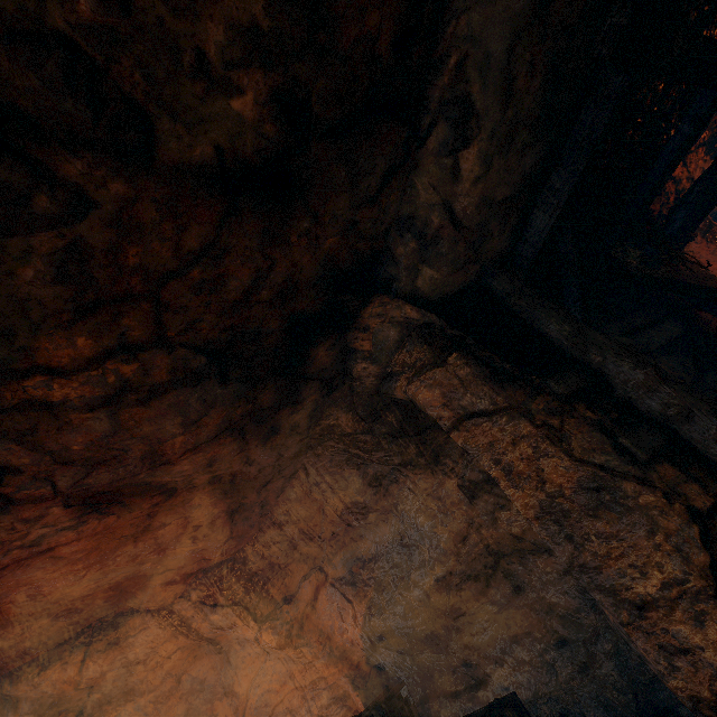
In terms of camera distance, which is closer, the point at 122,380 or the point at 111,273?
the point at 111,273

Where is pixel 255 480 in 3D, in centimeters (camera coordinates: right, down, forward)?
(-166, 196, 579)

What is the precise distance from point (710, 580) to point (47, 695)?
9307 millimetres

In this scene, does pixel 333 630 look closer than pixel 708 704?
No

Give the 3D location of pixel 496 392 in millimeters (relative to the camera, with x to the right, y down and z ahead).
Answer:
(1416, 350, 3668)

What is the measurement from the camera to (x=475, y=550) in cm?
507

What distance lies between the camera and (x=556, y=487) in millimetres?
3135

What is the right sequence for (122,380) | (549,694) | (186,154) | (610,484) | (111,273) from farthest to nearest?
1. (549,694)
2. (122,380)
3. (610,484)
4. (111,273)
5. (186,154)

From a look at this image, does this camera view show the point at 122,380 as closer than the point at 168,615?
Yes

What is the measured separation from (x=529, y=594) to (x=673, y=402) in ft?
12.2

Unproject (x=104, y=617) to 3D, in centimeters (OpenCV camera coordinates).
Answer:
(-456, 467, 645)

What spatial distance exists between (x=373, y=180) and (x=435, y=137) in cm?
66

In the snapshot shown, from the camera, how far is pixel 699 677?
248 cm

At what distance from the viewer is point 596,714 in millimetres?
3955

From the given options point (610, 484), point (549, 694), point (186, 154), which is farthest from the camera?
point (549, 694)

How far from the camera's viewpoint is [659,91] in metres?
3.71

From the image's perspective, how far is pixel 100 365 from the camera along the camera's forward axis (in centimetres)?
291

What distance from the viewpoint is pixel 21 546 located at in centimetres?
371

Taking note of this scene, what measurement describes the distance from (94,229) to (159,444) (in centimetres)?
229

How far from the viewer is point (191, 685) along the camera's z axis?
6.95 metres

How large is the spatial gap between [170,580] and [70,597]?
1.48m

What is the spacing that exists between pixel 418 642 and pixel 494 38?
7386 millimetres

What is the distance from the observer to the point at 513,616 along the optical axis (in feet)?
16.1
